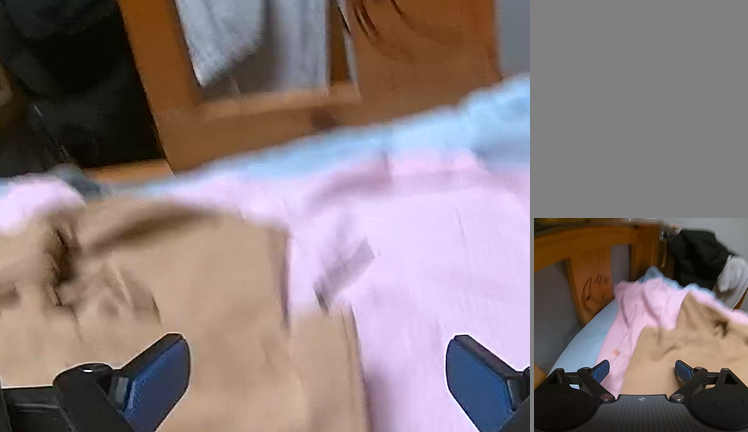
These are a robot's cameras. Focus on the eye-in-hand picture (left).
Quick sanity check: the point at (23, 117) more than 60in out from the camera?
No
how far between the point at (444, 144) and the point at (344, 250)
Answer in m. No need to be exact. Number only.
0.12
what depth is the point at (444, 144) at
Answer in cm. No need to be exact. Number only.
37
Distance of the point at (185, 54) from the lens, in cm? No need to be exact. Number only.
46
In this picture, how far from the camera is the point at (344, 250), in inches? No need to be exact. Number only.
13
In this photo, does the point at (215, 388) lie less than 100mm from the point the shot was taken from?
No
